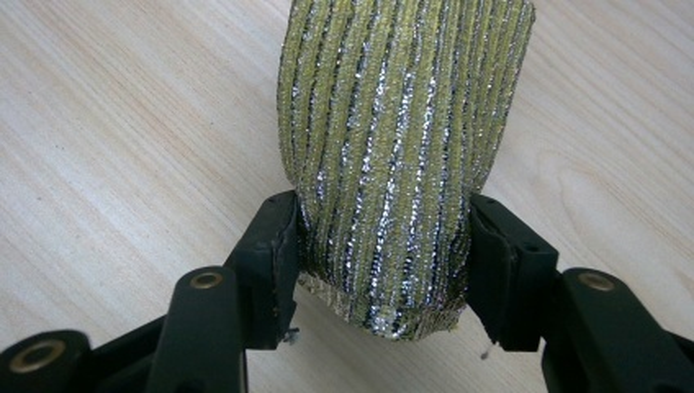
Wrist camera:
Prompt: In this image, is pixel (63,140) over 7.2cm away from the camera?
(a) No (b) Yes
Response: (b)

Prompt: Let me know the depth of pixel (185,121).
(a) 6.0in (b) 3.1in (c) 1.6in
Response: (a)

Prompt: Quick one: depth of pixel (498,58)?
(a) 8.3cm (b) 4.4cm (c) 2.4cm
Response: (a)

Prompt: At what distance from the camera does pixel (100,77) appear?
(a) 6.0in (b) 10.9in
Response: (a)

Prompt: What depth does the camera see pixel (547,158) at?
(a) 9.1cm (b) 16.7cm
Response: (b)

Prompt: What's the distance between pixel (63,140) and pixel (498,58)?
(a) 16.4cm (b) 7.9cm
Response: (a)

